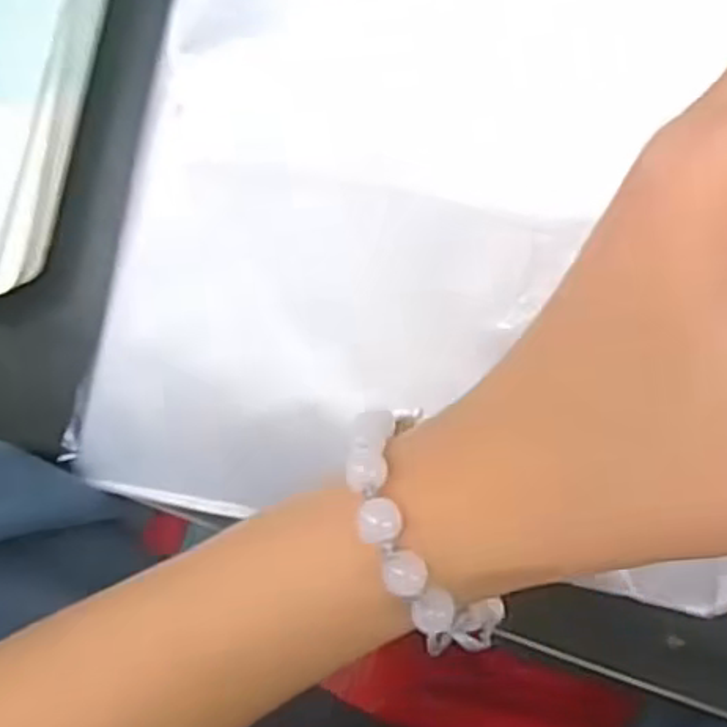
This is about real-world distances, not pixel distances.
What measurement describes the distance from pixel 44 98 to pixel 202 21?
0.198 ft

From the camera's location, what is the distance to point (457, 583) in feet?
0.551

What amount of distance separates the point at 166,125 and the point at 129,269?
0.050 meters

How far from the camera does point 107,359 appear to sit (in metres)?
0.320

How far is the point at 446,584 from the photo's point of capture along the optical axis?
0.551 ft

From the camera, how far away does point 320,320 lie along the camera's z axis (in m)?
0.297

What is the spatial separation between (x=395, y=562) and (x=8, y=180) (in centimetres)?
22.1

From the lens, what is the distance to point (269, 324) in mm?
303

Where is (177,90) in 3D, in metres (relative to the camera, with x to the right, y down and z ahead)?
(-0.060, -0.092, 0.303)

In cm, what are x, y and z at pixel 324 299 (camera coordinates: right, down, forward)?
(-1.1, -2.2, 29.6)

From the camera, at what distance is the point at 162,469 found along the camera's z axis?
1.056 ft

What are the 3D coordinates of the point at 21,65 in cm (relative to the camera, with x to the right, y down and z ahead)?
(-11.4, -10.3, 31.6)

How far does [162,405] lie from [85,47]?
12.8 centimetres

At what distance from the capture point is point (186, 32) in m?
0.305

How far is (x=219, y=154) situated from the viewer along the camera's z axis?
299mm

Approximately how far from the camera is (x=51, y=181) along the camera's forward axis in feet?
1.057
